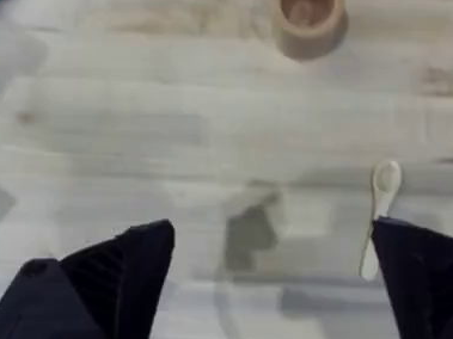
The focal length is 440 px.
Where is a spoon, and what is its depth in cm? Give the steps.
Position in the image: (387, 172)
Edge pixels: (362, 277), (391, 160)
Apparent span = sqrt((391 - 362)^2 + (277 - 160)^2) = 121 px
Physical span: about 10.9 cm
Distance from the camera = focal length * physical span / apparent span = 440 * 10.9 / 121 = 39.6 cm
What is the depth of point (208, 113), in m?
0.401
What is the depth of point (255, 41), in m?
0.402
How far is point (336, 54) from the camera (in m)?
0.400
